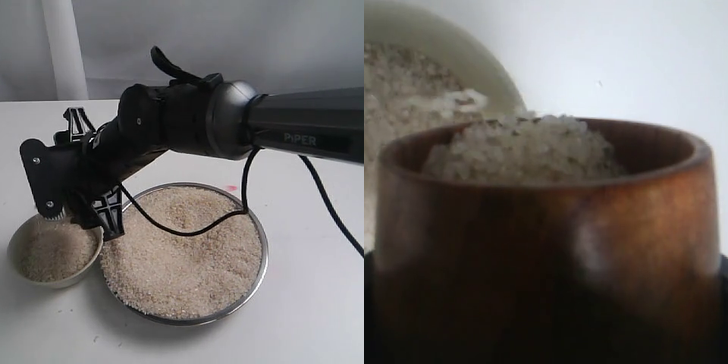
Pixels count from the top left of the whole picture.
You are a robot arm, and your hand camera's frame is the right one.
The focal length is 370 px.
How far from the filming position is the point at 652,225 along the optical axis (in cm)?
6.7

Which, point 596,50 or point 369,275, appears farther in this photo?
point 596,50

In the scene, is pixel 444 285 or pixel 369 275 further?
pixel 369 275

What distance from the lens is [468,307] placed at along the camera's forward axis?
2.53 inches

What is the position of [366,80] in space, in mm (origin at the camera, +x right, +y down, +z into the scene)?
(-76, -43, 156)

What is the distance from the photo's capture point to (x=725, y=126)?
0.39 meters

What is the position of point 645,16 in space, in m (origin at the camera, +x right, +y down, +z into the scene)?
(0.085, -0.142, 0.319)

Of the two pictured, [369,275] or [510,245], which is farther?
[369,275]

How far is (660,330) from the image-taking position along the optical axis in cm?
6.9

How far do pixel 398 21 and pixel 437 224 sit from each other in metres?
0.13

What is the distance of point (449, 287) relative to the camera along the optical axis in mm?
65

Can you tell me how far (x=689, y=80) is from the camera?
355 millimetres

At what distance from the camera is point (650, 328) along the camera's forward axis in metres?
0.07

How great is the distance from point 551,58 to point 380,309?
0.22 meters

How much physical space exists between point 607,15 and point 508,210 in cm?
27.4

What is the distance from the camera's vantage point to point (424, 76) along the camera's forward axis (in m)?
0.17

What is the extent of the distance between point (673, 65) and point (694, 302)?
1.011 ft
